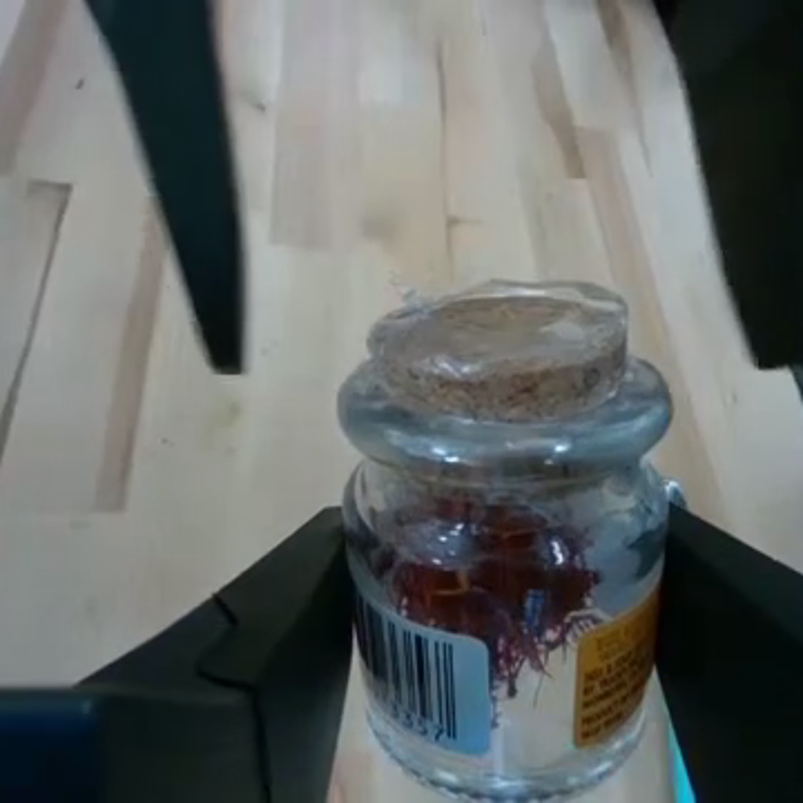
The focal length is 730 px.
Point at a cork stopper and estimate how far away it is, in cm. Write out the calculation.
Position in the image: (505, 353)
Endpoints: (371, 352), (625, 352)
Apparent size = 625 - 371 = 254 px
True size ~ 2.7 cm
Distance = focal length * true size / apparent size = 730 * 2.7 / 254 = 7.8 cm
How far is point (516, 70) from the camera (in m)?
0.460
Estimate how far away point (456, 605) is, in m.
0.075
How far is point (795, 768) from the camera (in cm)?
6.4
